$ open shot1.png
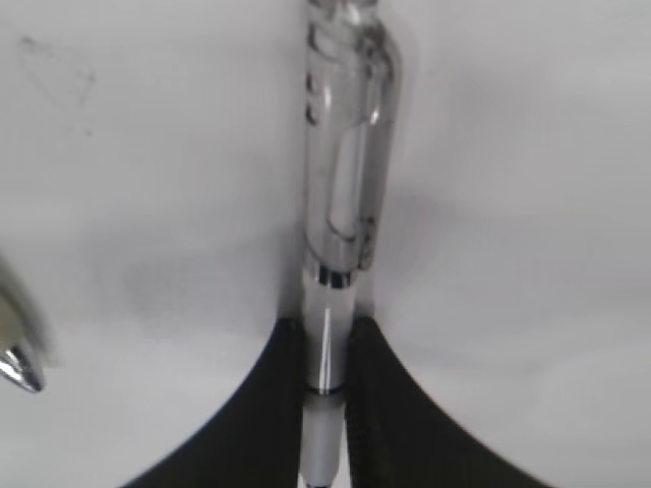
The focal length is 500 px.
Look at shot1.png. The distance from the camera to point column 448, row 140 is 3.6 inches.
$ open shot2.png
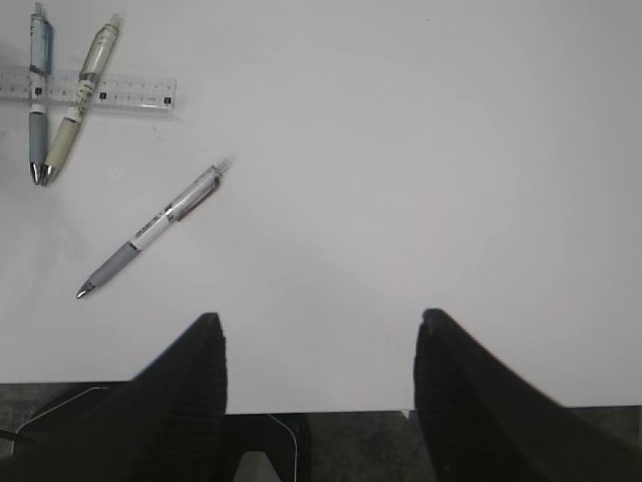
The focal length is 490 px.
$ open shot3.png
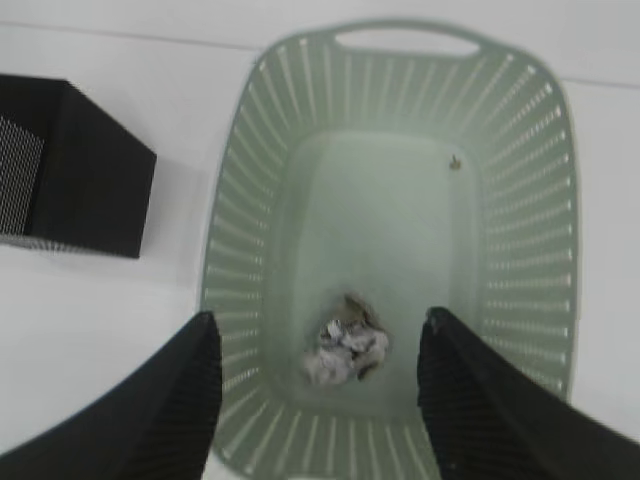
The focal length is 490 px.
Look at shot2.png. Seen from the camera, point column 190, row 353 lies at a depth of 3.7 inches.
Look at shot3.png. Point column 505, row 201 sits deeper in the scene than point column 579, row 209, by 2.5 inches.
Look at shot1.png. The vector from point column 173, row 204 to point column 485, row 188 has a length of 2.4 inches.
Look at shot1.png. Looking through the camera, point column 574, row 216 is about 4.0 inches away.
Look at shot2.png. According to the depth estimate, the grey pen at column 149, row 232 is 14.6 inches from the camera.
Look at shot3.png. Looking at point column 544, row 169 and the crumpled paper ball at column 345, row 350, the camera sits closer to point column 544, row 169.
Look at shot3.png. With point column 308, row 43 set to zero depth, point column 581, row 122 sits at 3.3 inches.
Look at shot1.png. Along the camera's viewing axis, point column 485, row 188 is 3.8 inches out.
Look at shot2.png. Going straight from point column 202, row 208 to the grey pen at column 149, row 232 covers 1.7 inches.
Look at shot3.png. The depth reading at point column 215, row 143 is 12.2 inches.
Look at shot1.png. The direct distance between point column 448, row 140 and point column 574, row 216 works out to 1.3 inches.
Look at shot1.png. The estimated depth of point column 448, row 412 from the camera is 5.3 inches.
